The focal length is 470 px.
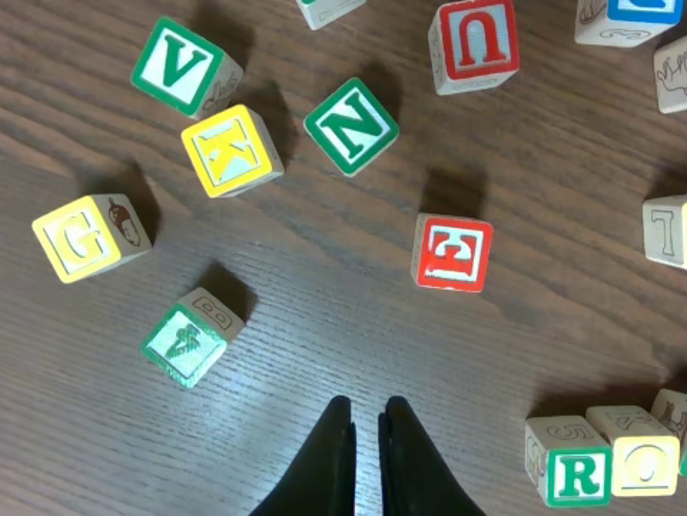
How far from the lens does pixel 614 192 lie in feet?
0.71

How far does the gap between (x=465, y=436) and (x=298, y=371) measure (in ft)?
0.31

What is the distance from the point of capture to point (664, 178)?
21.6 cm

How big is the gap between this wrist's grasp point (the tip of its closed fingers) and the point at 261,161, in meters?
0.13

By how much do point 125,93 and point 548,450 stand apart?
25.7 centimetres

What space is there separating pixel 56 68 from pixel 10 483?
0.22 m

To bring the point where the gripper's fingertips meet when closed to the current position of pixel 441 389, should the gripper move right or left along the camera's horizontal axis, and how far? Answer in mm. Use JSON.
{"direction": "right", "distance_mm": 47}

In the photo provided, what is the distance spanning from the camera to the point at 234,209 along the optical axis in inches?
8.98

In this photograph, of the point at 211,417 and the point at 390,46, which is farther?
the point at 211,417

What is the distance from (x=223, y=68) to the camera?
0.20 meters

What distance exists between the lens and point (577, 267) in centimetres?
22.4

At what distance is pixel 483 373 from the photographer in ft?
0.77

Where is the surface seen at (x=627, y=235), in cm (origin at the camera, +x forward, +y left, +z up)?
(22.0, -13.9, 1.1)

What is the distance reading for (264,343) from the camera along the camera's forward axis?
0.24m

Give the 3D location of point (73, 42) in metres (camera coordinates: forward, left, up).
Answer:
(0.220, 0.126, 0.101)

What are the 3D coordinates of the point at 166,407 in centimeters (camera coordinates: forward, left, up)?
(24.5, 9.2, -7.8)

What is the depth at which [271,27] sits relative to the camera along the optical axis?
215mm

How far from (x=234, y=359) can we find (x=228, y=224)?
69 mm

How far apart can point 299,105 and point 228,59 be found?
39 millimetres

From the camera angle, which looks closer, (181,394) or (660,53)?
(660,53)

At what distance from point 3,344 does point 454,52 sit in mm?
260

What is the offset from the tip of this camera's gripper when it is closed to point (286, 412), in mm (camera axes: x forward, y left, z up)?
(147, 32, -46)

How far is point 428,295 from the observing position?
0.753 feet

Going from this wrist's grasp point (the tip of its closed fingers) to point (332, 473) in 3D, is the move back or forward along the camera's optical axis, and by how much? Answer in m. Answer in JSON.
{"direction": "back", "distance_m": 0.031}

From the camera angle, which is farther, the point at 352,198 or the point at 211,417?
the point at 211,417
